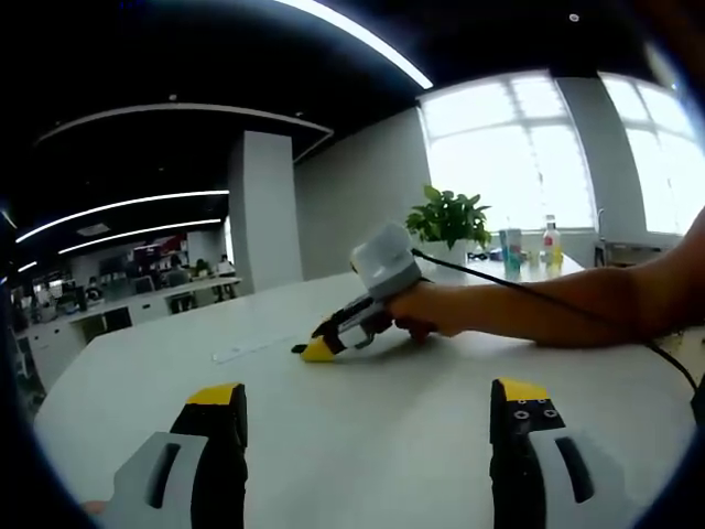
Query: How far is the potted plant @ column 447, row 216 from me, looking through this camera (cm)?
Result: 85.4 centimetres or so.
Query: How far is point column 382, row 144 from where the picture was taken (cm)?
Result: It's 255.5 centimetres away.
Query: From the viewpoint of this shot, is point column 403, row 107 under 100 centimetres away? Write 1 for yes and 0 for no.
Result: 0
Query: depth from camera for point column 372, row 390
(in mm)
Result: It's roughly 213 millimetres from the lens.
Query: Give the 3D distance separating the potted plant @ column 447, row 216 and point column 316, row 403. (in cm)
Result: About 83.9 centimetres, straight-line.
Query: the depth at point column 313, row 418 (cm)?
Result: Roughly 17.4 centimetres.
